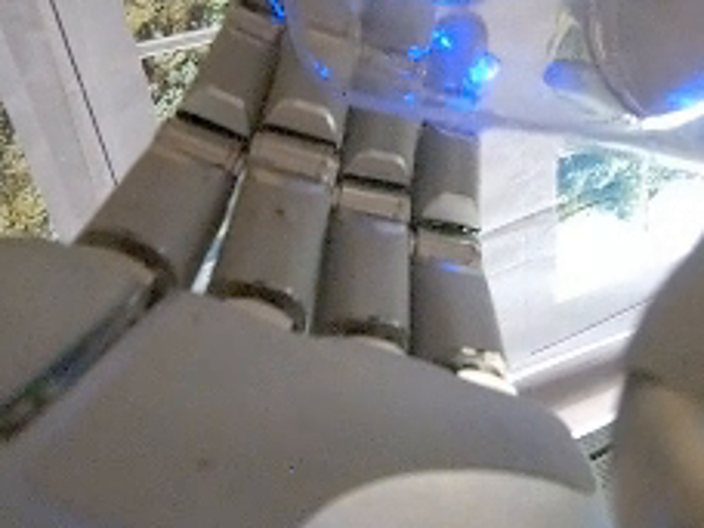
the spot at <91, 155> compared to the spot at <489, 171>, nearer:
spot at <91, 155>
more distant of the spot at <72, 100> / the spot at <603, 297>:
spot at <603, 297>
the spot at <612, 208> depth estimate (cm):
81.0
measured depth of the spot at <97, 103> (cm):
56.6
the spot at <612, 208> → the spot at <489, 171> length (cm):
20.0
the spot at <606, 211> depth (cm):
80.7
